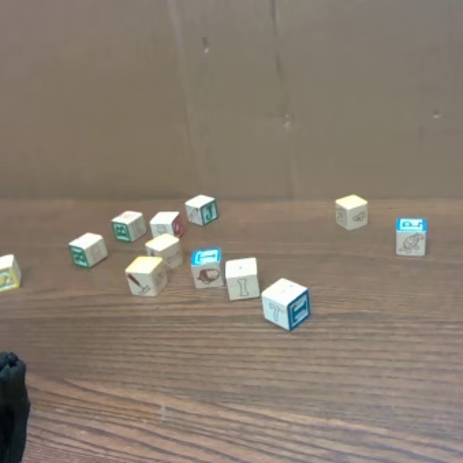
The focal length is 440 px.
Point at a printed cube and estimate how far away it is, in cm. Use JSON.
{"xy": [286, 294], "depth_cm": 39.0}
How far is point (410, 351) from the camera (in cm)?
34.9
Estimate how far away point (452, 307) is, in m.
0.390
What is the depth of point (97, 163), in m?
0.746
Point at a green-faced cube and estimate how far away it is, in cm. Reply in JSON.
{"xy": [89, 253], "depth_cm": 53.6}
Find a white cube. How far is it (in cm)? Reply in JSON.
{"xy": [241, 269], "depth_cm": 43.7}
